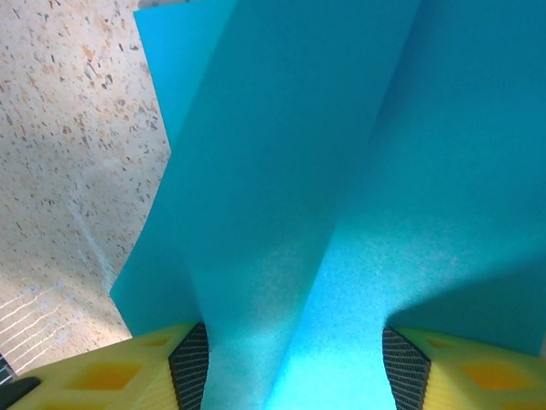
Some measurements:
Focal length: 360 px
For a straight-on approach to the sheet at (366,167), what lateral and vertical repositioning does the gripper need first in centimeters?
Right 1.3 cm / up 4.8 cm.

